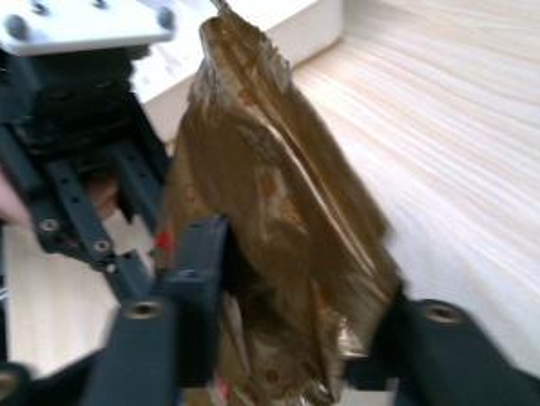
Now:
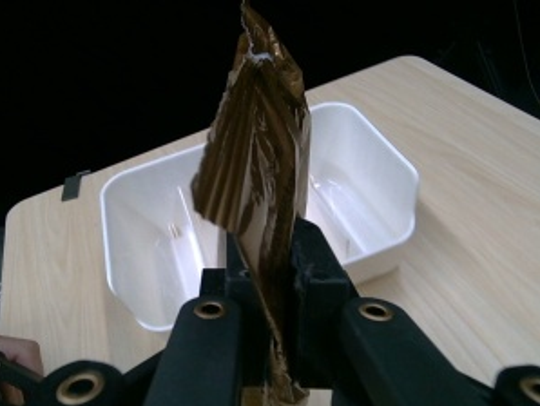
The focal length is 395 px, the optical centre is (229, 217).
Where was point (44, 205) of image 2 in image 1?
hidden
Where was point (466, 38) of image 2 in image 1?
out of view
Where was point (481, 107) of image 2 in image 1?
out of view
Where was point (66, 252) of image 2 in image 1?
hidden
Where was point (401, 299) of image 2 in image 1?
[349, 58]
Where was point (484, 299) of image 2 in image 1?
[424, 34]
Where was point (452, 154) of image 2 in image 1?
out of view
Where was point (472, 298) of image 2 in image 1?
[412, 37]
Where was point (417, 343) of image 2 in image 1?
on the gripper
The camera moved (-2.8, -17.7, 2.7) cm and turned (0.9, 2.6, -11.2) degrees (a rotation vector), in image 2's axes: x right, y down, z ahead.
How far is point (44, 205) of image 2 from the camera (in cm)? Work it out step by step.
In image 1: hidden, so can't triangulate
Estimated depth ≈ 49.7 cm
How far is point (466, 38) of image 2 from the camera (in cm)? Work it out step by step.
In image 1: out of view, so can't triangulate
Estimated depth ≈ 125.4 cm
